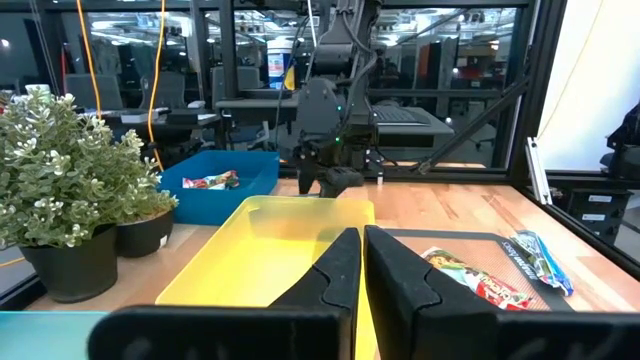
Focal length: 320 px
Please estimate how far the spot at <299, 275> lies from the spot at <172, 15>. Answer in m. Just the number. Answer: 3.52
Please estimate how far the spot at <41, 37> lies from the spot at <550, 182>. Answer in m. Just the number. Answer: 4.67
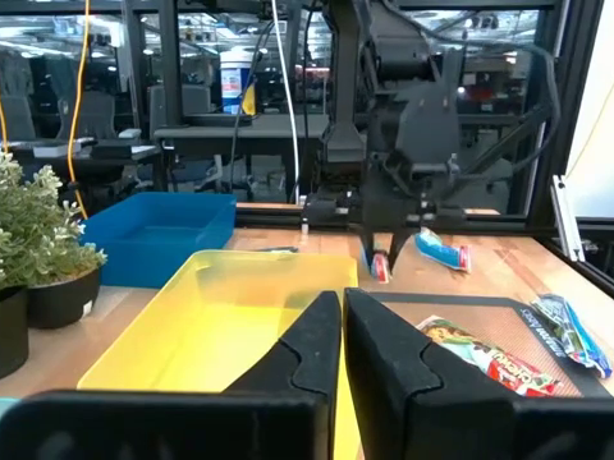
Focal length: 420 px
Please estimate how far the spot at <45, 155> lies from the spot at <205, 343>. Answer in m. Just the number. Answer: 2.06
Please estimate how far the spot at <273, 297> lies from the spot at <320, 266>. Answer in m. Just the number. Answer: 0.07
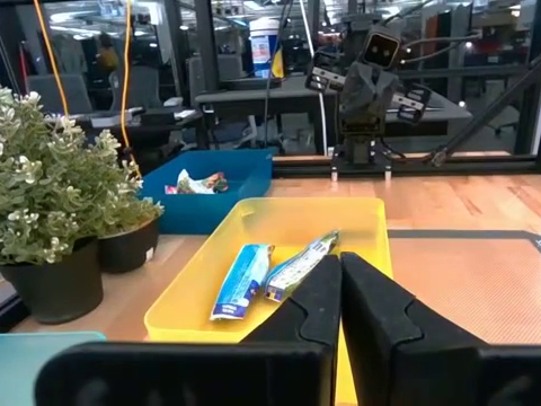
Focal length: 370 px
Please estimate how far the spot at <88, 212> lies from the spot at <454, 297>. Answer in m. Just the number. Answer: 0.37
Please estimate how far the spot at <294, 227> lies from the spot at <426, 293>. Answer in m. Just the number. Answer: 0.19
